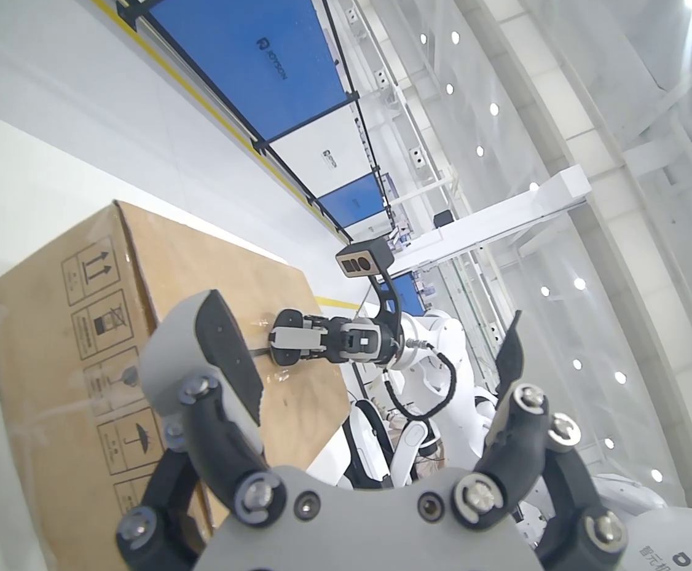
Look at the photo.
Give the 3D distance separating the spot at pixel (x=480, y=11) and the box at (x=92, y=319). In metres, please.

Approximately 6.37 m

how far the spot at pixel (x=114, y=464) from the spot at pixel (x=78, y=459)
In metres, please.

Approximately 0.03 m

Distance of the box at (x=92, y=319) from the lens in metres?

Approximately 0.20 m

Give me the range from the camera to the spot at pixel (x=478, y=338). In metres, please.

Approximately 6.71 m

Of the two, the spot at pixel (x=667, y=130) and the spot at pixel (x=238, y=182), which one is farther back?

The spot at pixel (x=667, y=130)

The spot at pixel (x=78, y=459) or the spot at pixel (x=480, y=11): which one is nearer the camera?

The spot at pixel (x=78, y=459)

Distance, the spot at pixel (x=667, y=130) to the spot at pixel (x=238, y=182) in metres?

Approximately 4.92 m

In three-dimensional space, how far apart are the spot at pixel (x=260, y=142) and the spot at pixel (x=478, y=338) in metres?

Approximately 6.04 m

